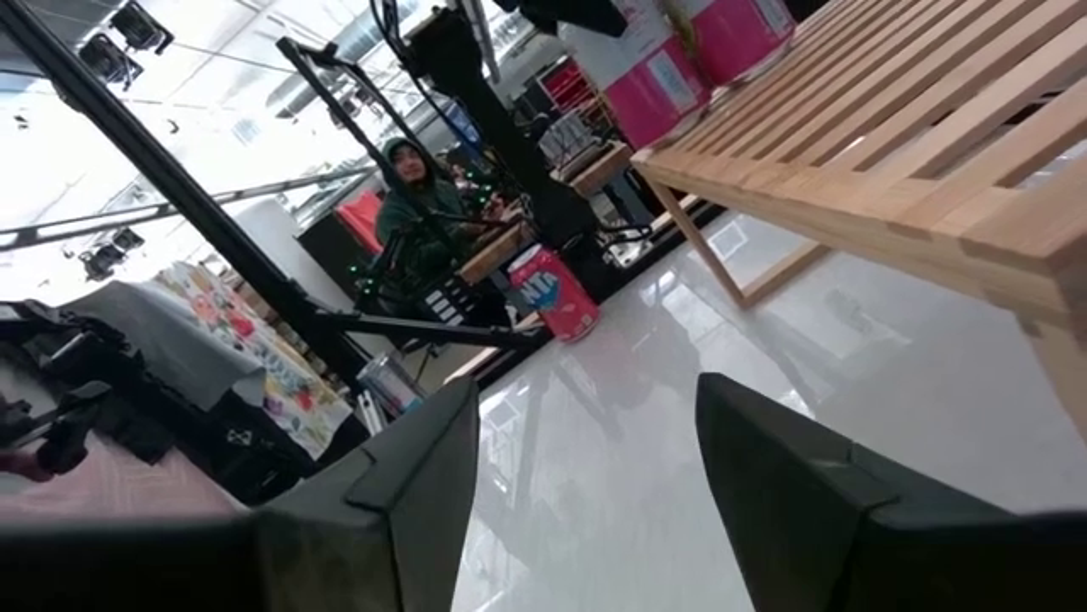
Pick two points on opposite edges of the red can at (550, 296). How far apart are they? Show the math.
True size: about 6.3 cm
Opposite edges: (537, 309), (573, 276)
Apparent size = sqrt((573 - 537)^2 + (309 - 276)^2) = 49 px
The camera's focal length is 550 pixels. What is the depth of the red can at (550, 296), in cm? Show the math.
Depth = focal length * true size / apparent size = 550 * 6.3 / 49 = 70.7 cm
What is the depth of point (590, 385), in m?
0.581
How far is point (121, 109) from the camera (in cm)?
72.3
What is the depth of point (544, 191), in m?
0.718
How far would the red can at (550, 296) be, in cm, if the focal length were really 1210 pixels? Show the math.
Depth = focal length * true size / apparent size = 1210 * 6.3 / 49 = 155.6 cm
